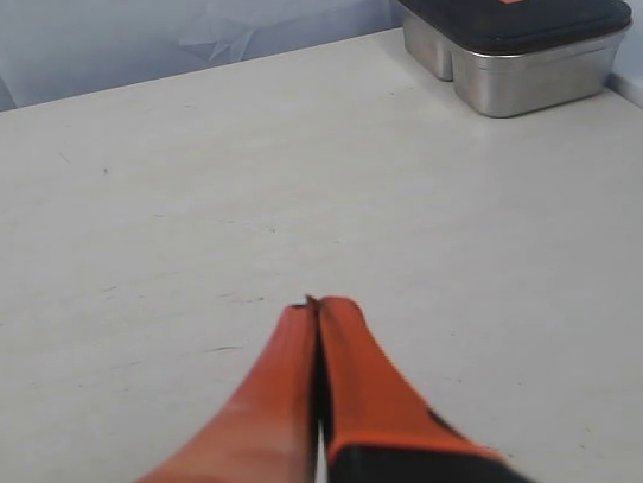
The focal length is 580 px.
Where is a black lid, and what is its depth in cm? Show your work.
Pixel: (498, 2)
Opposite edges: (401, 3), (624, 3)
Size in the image = 624 - 401 = 223 px
Real size ~ 19.2 cm
Distance = focal length * real size / size in the image = 580 * 19.2 / 223 = 49.9 cm
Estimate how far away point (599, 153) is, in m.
0.435
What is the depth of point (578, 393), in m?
0.283
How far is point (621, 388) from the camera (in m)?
0.283
